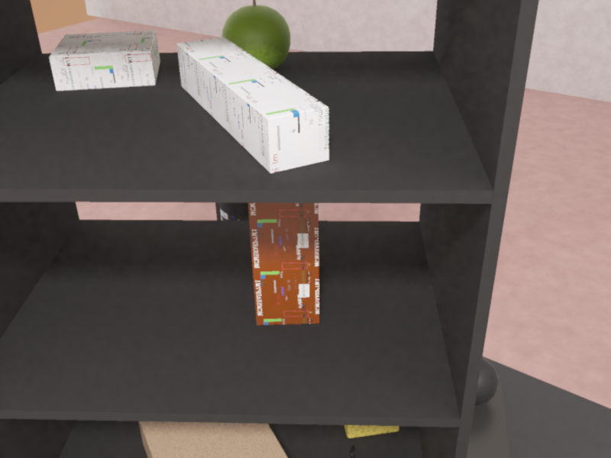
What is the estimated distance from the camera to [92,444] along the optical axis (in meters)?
0.733

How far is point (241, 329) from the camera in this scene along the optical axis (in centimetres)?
59.6

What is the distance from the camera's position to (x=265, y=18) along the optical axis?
0.568 meters

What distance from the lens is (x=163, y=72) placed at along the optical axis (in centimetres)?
61.1

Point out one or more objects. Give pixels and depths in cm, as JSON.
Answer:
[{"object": "box", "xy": [105, 60], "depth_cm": 56.1}]

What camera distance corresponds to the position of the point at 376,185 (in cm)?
40.8

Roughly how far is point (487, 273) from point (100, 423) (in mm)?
521

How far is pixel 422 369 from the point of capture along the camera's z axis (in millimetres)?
547

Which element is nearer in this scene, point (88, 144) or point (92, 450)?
point (88, 144)

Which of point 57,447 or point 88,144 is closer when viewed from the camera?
point 88,144

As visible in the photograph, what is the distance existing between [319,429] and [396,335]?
0.716 feet

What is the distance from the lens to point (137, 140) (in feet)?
1.559

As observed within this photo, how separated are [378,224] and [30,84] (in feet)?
1.263

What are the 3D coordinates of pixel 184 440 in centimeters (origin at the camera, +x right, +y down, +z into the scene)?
(-12.3, 21.5, 67.4)

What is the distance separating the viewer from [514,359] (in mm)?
1964

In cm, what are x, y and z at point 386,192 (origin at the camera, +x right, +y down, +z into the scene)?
(5.0, -2.2, 40.4)

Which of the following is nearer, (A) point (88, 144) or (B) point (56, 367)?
(A) point (88, 144)

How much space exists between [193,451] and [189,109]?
13.61 inches
